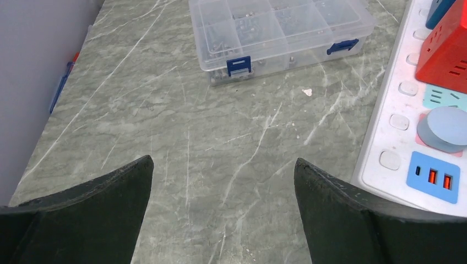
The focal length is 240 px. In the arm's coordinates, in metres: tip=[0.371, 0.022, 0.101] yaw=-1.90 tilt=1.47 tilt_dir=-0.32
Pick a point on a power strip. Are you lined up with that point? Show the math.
Power strip: pixel (412, 174)
Spot straight below the gripper: (236, 202)
Offset right in the image ≈ 0.144 m
Offset up in the image ≈ 0.009 m
Image right, in the arm's axes = (cos(yaw), sin(yaw)) = (cos(-1.90), sin(-1.90)) = (-0.323, -0.946)
Image up, in the arm's axes = (-sin(yaw), cos(yaw)) = (0.946, -0.323)
Move = offset right × image right + offset up × image up = 0.144 × (-0.323, -0.946) + 0.009 × (0.946, -0.323) = (-0.038, -0.139) m
Goal = tip + move = (0.371, 0.022) + (-0.038, -0.139) = (0.333, -0.117) m
Distance to move = √((-0.038)² + (-0.139)²) = 0.144 m
Lined up (within 0.02 m)? 0.144 ≥ 0.02, so no
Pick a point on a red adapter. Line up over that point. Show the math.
Red adapter: pixel (441, 67)
Spot straight below the gripper: (236, 202)
Offset right in the image ≈ 0.190 m
Offset up in the image ≈ 0.100 m
Image right, in the arm's axes = (cos(yaw), sin(yaw)) = (cos(-1.90), sin(-1.90)) = (-0.323, -0.946)
Image up, in the arm's axes = (-sin(yaw), cos(yaw)) = (0.946, -0.323)
Move = offset right × image right + offset up × image up = 0.190 × (-0.323, -0.946) + 0.100 × (0.946, -0.323) = (0.033, -0.212) m
Goal = tip + move = (0.371, 0.022) + (0.033, -0.212) = (0.404, -0.190) m
Distance to move = √(0.033² + (-0.212)²) = 0.215 m
Lined up already (within 0.02 m)? 0.215 ≥ 0.02, so no
